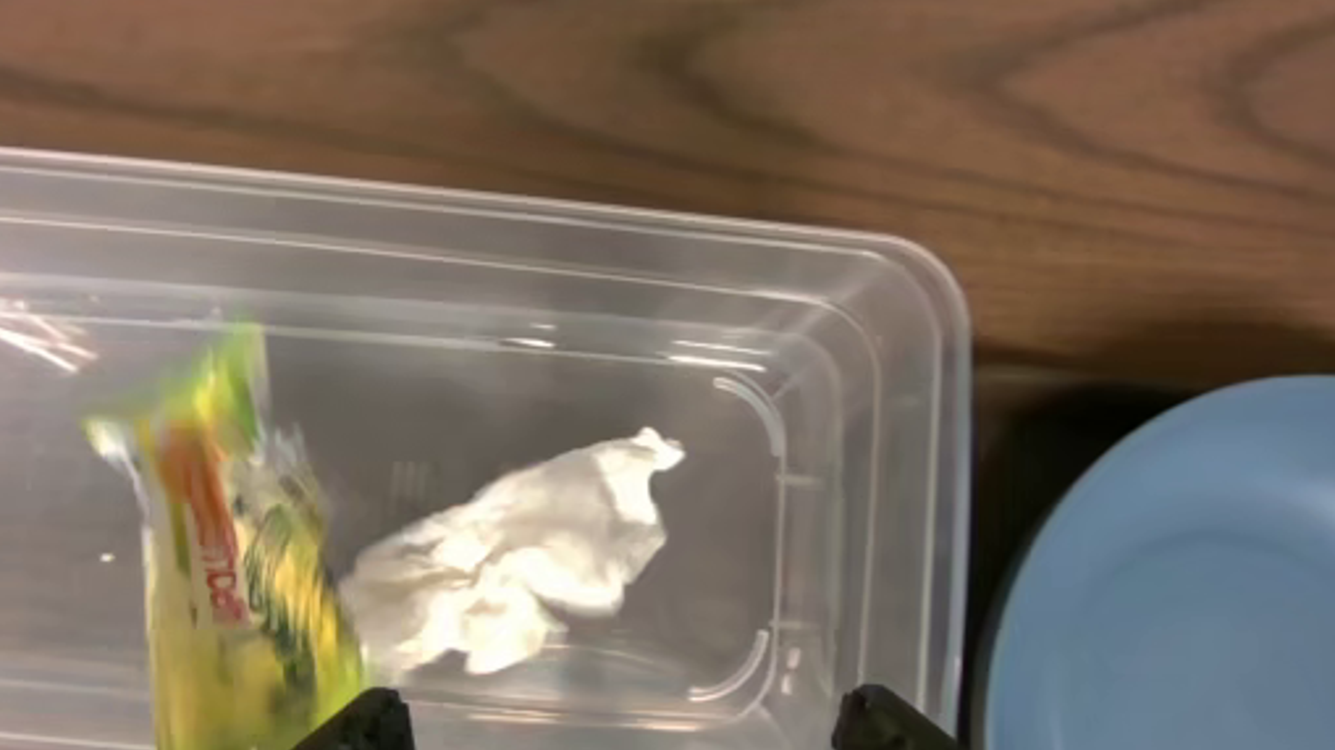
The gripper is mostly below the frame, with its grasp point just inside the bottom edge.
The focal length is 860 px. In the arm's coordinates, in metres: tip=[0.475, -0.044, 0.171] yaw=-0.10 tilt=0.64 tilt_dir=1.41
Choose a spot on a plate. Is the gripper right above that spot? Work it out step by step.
Plate: pixel (1215, 683)
Spot straight below the gripper: (586, 638)
Gap right in the image ≈ 0.201 m
Gap up in the image ≈ -0.013 m
Image right, in the arm's axes = (cos(yaw), sin(yaw)) = (cos(-0.10), sin(-0.10)) = (0.995, -0.100)
Image up, in the arm's axes = (-sin(yaw), cos(yaw)) = (0.100, 0.995)
Move = gap right · image right + gap up · image up = 0.201 · (0.995, -0.100) + (-0.013) · (0.100, 0.995) = (0.199, -0.033) m
Target = tip + move = (0.475, -0.044) + (0.199, -0.033) = (0.674, -0.077) m
Length of the move = √(0.199² + (-0.033)²) = 0.202 m
Lined up (within 0.02 m)? 0.202 ≥ 0.02, so no
